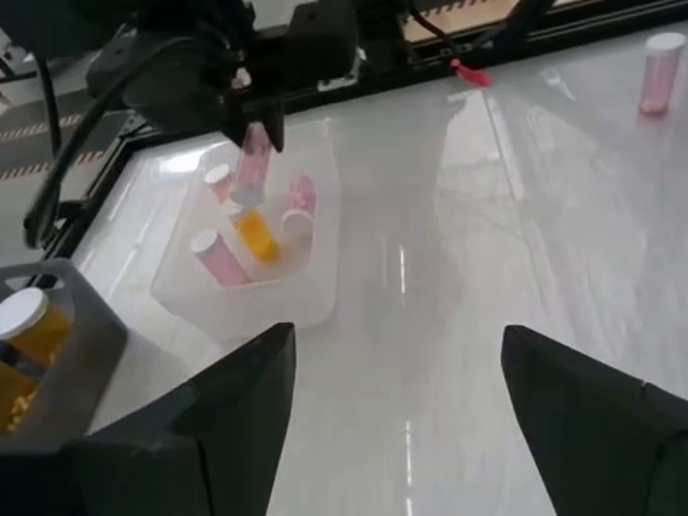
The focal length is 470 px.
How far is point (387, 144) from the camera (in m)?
0.479
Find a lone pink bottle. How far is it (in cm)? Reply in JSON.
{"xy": [661, 72], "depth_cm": 37.0}
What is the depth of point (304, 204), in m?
0.452
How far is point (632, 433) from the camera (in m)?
0.063
